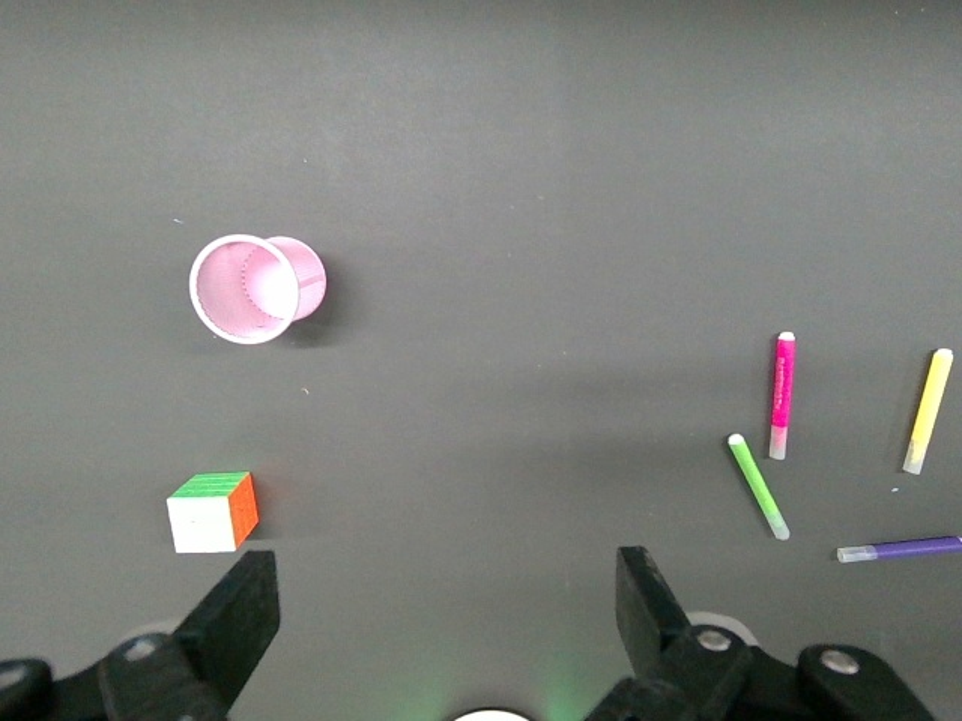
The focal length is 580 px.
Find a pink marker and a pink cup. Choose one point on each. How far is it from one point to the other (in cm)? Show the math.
Pink marker: at (786, 338), depth ~ 57.4 cm
Pink cup: at (256, 284), depth ~ 55.7 cm
Difference across the image ~ 52.1 cm
Depth difference = 57.4 - 55.7 = 1.7 cm
Total distance = sqrt(difference across the image**2 + depth difference**2) = sqrt(52.1**2 + 1.7**2) = 52.1 cm
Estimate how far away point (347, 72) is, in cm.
52.6
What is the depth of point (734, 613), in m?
0.657
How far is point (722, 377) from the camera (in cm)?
59.2
